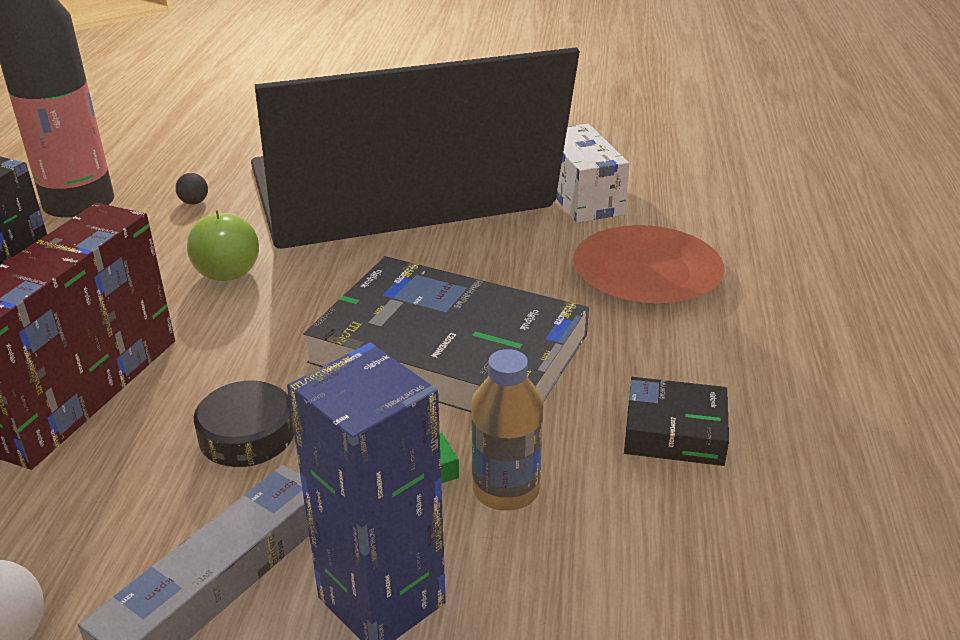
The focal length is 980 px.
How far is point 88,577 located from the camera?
75.2 cm

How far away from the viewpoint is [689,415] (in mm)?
860

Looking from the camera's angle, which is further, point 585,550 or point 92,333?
point 92,333

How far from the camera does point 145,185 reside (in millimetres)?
1291

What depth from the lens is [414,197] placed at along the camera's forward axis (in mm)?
1158

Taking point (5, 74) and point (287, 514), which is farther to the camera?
point (5, 74)

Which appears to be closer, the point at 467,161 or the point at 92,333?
the point at 92,333

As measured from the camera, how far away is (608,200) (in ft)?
3.936

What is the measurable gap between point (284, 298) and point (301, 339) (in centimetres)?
8.2

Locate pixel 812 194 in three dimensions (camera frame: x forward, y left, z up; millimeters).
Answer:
(1263, -427, 161)

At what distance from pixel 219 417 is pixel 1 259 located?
0.256 m

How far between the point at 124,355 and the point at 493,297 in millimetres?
363

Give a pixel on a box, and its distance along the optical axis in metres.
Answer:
(591, 176), 1.173 metres

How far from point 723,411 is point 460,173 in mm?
450

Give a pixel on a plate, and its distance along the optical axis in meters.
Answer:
[648,264], 1.116 meters

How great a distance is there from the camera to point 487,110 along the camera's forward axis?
3.594 ft

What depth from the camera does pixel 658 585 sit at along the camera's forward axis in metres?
0.744

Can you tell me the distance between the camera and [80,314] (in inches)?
34.01

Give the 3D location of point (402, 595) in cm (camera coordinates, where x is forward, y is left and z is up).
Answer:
(68.5, 5.4, -19.2)
